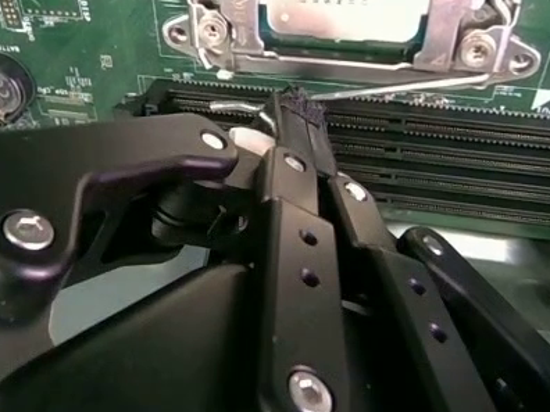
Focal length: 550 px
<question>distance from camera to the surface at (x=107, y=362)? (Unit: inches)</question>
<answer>2.6in</answer>
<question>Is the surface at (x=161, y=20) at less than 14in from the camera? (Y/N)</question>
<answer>Y</answer>
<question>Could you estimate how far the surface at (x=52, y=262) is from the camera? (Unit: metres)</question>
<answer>0.070m</answer>
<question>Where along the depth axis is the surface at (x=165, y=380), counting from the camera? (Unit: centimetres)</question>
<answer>6.7cm</answer>
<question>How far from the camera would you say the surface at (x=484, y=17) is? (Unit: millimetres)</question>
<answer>134mm</answer>
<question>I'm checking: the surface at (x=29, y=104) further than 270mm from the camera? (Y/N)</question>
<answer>N</answer>
